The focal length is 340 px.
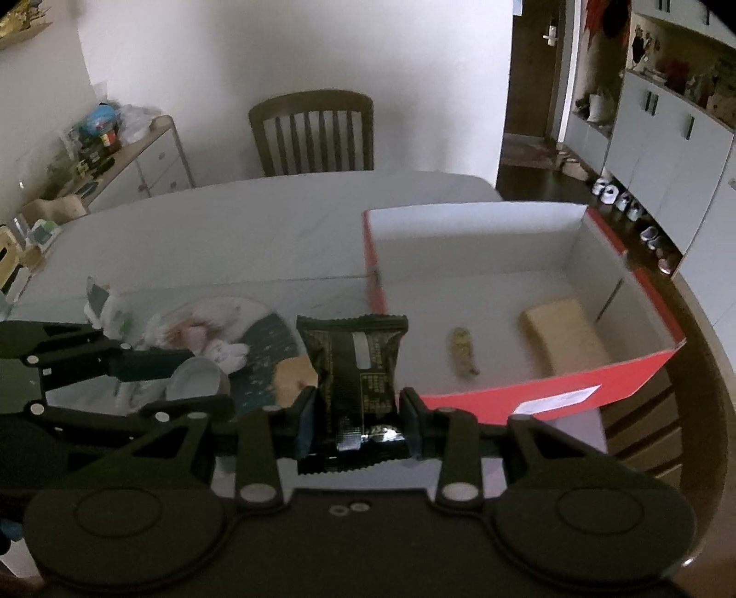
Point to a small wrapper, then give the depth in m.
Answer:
(465, 352), 0.315 m

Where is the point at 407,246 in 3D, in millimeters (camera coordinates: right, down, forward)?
(40, -76, 366)

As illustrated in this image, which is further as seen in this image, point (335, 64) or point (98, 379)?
point (335, 64)

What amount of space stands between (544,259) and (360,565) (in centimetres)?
42.4

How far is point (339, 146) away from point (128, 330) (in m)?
0.945

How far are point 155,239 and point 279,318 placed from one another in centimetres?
36.5

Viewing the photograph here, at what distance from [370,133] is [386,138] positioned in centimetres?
11.8

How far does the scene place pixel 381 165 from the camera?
1.177m

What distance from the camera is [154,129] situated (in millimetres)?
908

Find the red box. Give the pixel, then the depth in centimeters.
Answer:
(644,368), 22.1 centimeters

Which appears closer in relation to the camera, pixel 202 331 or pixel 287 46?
pixel 202 331

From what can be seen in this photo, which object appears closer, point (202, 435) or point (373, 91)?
point (202, 435)

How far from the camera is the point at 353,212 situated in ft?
1.683

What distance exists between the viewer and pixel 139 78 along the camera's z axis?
2.553 ft

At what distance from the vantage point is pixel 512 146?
2222mm

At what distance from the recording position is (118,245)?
547 mm

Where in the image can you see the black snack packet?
(357,377)

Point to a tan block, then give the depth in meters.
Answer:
(564, 338), 0.308 meters

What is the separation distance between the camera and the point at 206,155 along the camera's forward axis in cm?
108.0

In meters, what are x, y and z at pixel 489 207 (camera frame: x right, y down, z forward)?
(0.126, -0.116, 0.335)

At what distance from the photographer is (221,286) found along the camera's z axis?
436 millimetres
